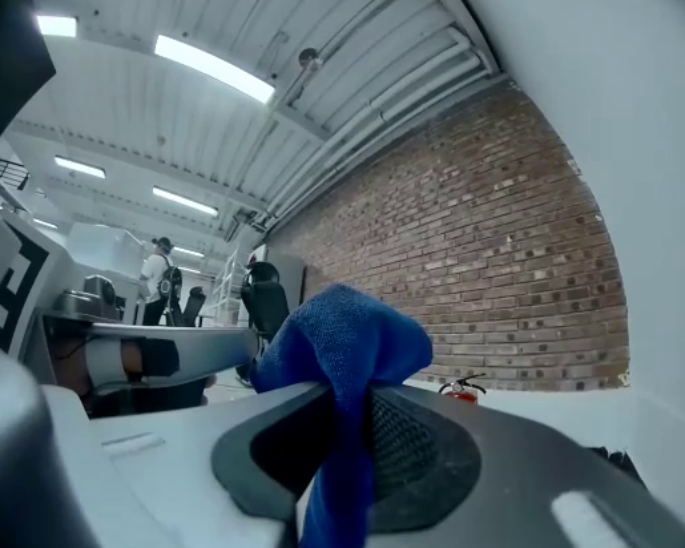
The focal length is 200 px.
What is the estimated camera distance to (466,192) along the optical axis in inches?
42.92

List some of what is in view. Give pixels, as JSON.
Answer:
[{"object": "extinguisher", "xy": [460, 391]}]

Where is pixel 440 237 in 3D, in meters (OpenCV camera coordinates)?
(0.617, -0.235, 1.175)

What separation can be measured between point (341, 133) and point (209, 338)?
208.8 cm

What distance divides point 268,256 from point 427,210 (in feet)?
5.18

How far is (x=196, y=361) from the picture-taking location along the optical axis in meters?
0.10

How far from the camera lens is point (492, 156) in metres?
0.97

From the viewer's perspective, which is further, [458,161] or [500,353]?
[458,161]

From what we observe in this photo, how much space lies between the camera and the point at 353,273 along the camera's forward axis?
173.6 cm

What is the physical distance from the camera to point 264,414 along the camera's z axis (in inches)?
2.42

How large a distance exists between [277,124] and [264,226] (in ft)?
6.09

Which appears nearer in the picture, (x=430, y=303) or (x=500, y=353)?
(x=500, y=353)

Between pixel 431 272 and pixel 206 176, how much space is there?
3.45 meters

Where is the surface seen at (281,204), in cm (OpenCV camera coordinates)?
(-92.5, -105.4, 291.4)

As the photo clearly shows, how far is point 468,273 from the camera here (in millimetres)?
995

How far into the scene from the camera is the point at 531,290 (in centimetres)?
72.6

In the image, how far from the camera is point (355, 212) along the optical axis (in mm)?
1895

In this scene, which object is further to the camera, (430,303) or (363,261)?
(363,261)
